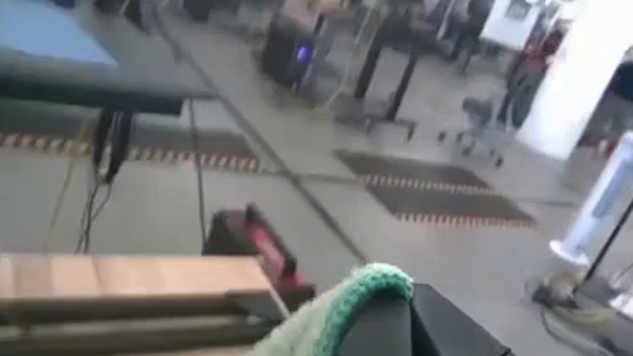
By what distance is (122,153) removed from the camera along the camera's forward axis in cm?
137.2

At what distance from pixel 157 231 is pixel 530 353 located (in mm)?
1782

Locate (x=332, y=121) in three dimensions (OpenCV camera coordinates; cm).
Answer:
(14.7, -48.3, 485.2)

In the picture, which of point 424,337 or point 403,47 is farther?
point 403,47

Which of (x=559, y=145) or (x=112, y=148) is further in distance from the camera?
(x=559, y=145)

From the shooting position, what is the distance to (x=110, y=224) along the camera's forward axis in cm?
235.6

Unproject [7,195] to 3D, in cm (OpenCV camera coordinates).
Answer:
(-124.6, 7.3, 229.4)

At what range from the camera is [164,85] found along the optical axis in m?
0.953

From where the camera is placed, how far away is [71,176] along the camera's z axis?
8.496ft

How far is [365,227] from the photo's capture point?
10.249 feet

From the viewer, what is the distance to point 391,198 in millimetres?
3672

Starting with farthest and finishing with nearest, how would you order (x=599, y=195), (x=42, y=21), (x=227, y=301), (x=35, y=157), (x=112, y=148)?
(x=599, y=195) → (x=35, y=157) → (x=112, y=148) → (x=42, y=21) → (x=227, y=301)

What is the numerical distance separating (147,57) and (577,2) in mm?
4852

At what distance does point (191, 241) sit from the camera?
243.1 centimetres

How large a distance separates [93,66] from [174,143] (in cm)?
246.2

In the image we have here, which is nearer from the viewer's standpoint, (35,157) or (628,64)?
(35,157)

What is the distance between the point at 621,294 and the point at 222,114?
9.383 ft

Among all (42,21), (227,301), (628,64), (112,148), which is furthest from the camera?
(628,64)

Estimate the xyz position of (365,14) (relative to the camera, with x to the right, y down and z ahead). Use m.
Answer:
(0.456, -1.492, 5.187)

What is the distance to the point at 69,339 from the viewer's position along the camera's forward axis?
54.9cm

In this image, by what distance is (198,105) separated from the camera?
13.230 feet

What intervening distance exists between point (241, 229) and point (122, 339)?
1.283 m

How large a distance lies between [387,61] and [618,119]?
2219 millimetres
